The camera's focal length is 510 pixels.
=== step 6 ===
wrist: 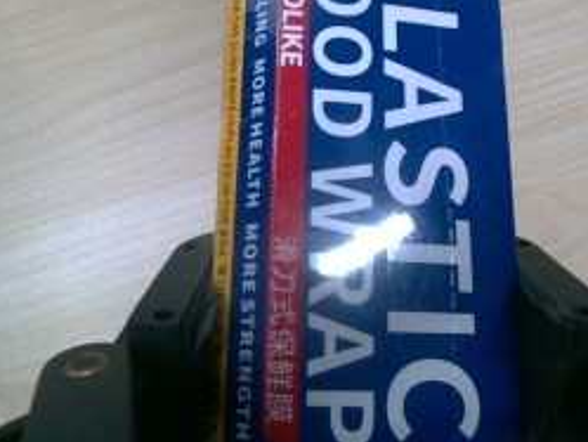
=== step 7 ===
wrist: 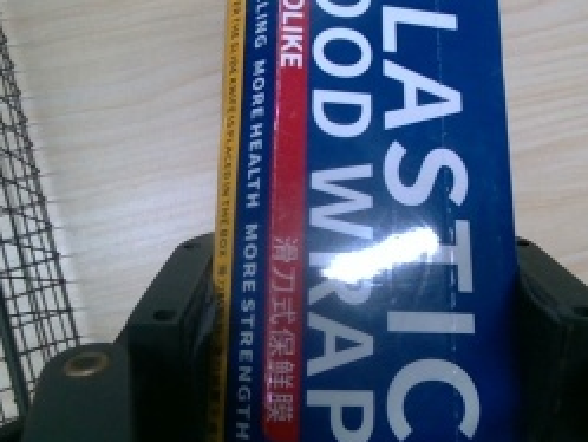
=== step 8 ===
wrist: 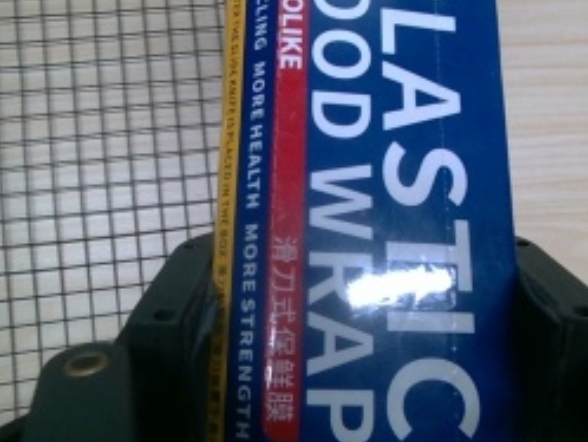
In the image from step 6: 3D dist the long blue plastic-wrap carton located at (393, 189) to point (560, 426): 0.045 metres
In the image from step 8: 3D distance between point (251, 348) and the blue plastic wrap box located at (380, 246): 0.027 metres
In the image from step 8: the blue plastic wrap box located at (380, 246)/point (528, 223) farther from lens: point (528, 223)
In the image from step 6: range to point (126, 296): 0.224 metres
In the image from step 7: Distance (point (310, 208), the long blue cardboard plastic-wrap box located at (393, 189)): 0.015 metres
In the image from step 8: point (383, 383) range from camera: 0.080 metres
